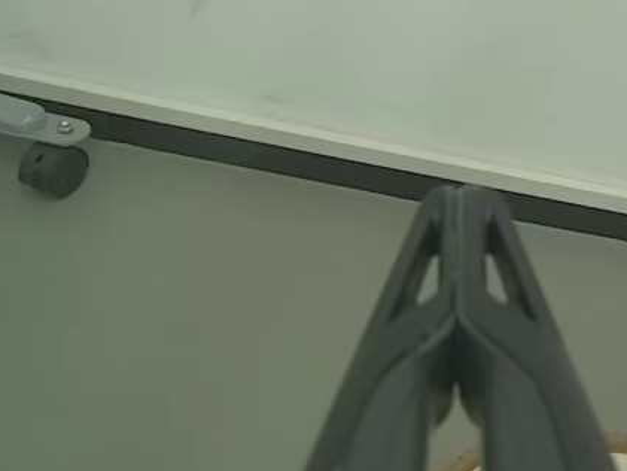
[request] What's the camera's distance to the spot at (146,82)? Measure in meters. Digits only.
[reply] 0.802
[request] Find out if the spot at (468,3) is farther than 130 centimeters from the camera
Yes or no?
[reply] no
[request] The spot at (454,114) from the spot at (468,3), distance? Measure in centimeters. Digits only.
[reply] 12.4
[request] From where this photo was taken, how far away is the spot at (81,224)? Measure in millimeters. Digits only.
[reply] 766
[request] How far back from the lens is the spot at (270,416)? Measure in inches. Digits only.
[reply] 24.8
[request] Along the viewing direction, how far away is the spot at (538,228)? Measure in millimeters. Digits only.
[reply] 801
